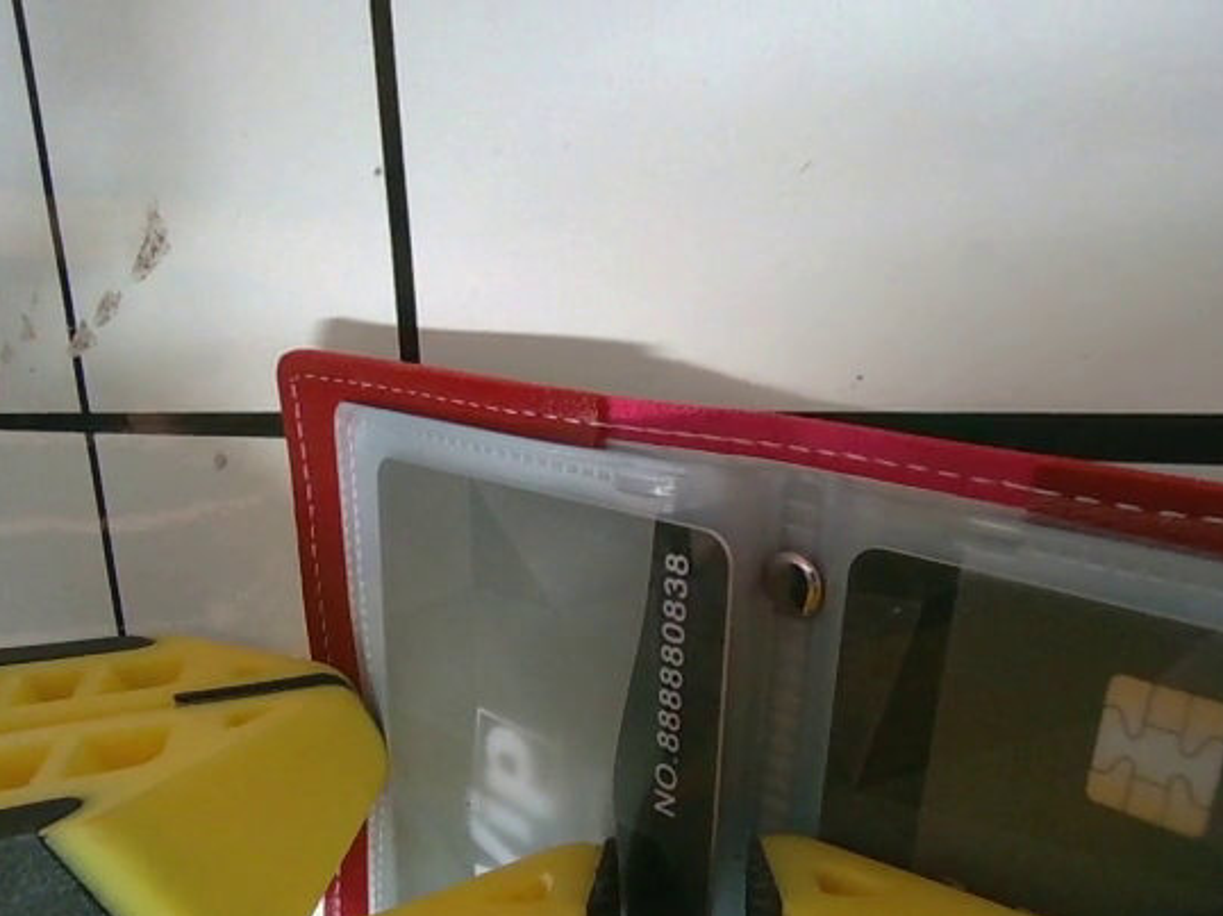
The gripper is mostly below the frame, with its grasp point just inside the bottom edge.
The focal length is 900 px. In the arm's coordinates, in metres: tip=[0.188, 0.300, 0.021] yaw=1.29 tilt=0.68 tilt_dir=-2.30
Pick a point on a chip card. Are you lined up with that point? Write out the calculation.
Chip card: at (1078, 751)
Going straight down, the gripper lands at: (685, 886)
Error right in the image ≈ 0.036 m
Error up in the image ≈ 0.022 m
Image right, in the arm's axes = (cos(yaw), sin(yaw)) = (cos(1.29), sin(1.29)) = (0.277, 0.961)
Image up, in the arm's axes = (-sin(yaw), cos(yaw)) = (-0.961, 0.277)
Move = error right * image right + error up * image up = 0.036 * (0.277, 0.961) + 0.022 * (-0.961, 0.277) = (-0.011, 0.041) m
Target = tip + move = (0.188, 0.300) + (-0.011, 0.041) = (0.177, 0.341) m
Distance to move = sqrt((-0.011)^2 + 0.041^2) = 0.042 m
Lined up (within 0.02 m)? 0.042 >= 0.02, so no
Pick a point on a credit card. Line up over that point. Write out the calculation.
Credit card: at (671, 662)
Going straight down, the gripper lands at: (685, 886)
Error right in the image ≈ 0.000 m
Error up in the image ≈ 0.024 m
Image right, in the arm's axes = (cos(yaw), sin(yaw)) = (cos(1.29), sin(1.29)) = (0.277, 0.961)
Image up, in the arm's axes = (-sin(yaw), cos(yaw)) = (-0.961, 0.277)
Move = error right * image right + error up * image up = 0.000 * (0.277, 0.961) + 0.024 * (-0.961, 0.277) = (-0.023, 0.007) m
Target = tip + move = (0.188, 0.300) + (-0.023, 0.007) = (0.165, 0.307) m
Distance to move = sqrt((-0.023)^2 + 0.007^2) = 0.024 m
Lined up already (within 0.02 m)? 0.024 >= 0.02, so no
